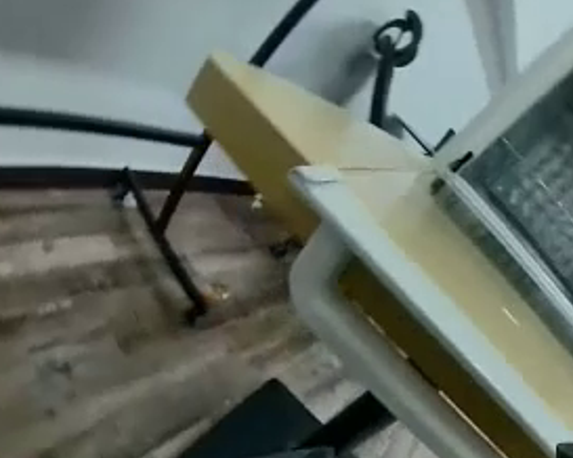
Question: Is it the point at <192, 265> or the point at <483, 435> that's closer to the camera? Return JSON.
Answer: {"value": "point at <483, 435>"}

Question: Give me the depth of the point at <309, 396>. [m] Return JSON.
Answer: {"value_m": 0.883}

Question: dist the point at <192, 265> to the point at <267, 190>? [m] Return JSON.
Answer: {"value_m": 0.944}

Question: The point at <267, 190> or the point at <255, 309>: which one is farther away from the camera? Return JSON.
Answer: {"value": "point at <255, 309>"}

Question: Looking at this photo, what's the depth of the point at <477, 57>? [m] Return JSON.
Answer: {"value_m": 1.493}

Question: What is the distance between the point at <347, 391> and the point at <309, 396>, measured point to point? [m] Return JSON.
Answer: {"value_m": 0.149}

Question: What is the Euclidean distance between the point at <477, 57> and the point at <255, 309>? [m] Return JSON.
Answer: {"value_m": 1.700}

Question: I want to know how far the point at <347, 391> is from the camera. [m] Return JSON.
Answer: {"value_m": 0.950}

